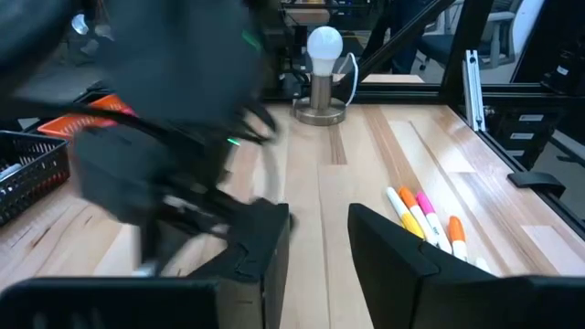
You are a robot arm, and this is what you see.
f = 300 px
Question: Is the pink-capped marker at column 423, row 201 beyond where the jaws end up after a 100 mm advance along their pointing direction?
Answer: yep

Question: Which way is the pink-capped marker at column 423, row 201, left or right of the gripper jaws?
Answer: right

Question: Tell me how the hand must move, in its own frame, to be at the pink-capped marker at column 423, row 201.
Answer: right by 139 mm, down by 99 mm and forward by 213 mm

